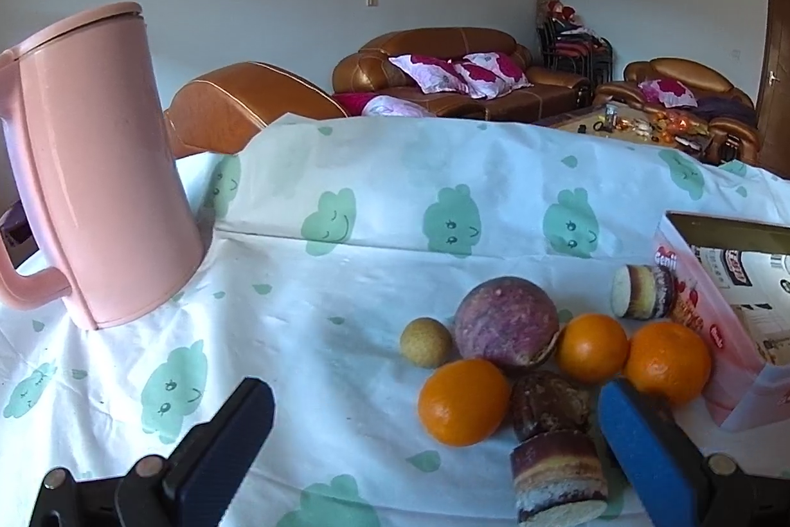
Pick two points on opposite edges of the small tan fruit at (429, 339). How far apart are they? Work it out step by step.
Actual size ≈ 2.5 cm
Edges: (413, 364), (441, 323)
Apparent size = √((441 - 413)² + (364 - 323)²) = 50 px
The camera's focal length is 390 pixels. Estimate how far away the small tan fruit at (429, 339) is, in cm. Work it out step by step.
Distance = focal length · actual size / apparent size = 390 · 2.5 / 50 = 19.5 cm
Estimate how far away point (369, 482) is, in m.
0.14
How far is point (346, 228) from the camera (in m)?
0.30
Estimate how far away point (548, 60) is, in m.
3.61
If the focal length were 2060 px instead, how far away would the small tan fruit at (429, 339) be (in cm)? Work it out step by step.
Distance = focal length · actual size / apparent size = 2060 · 2.5 / 50 = 103.0 cm
